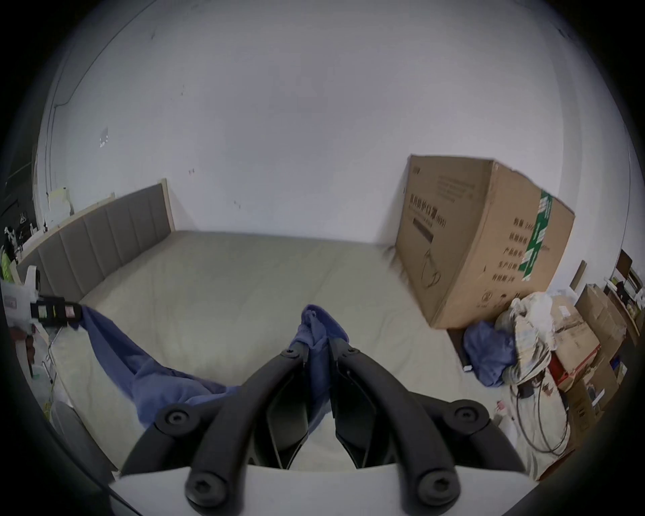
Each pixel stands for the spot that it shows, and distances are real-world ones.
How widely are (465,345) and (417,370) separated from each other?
7.81 inches

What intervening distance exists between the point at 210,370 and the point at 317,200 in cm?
88.0

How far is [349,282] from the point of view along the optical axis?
703mm

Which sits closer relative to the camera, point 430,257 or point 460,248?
point 460,248

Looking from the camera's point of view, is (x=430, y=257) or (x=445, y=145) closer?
(x=430, y=257)

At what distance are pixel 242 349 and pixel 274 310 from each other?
0.161m

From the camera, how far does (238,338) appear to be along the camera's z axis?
449 millimetres

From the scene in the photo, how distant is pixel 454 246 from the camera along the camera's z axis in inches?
17.66

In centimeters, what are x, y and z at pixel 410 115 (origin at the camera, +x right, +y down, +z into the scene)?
(43.0, -70.2, 70.0)

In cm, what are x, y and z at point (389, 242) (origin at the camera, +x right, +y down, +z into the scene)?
(38.5, -9.3, 104.8)

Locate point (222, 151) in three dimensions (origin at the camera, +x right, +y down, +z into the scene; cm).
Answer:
(-56.4, -60.7, 87.0)

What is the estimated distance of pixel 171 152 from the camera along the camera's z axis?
864 mm

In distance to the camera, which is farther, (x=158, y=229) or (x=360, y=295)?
(x=158, y=229)

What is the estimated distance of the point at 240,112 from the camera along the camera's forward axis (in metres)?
0.759

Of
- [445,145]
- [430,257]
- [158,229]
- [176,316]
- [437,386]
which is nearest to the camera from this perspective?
[437,386]

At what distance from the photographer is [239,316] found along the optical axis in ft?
1.690

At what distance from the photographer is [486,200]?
1.027 feet

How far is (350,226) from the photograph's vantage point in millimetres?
1029

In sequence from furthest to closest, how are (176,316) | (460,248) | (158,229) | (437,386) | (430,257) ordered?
(158,229) > (430,257) > (176,316) > (460,248) > (437,386)

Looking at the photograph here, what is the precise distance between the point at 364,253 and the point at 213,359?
77.1 cm

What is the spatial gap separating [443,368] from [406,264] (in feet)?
1.680

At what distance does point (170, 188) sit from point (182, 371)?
1.237m

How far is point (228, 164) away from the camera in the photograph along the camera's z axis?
909 mm
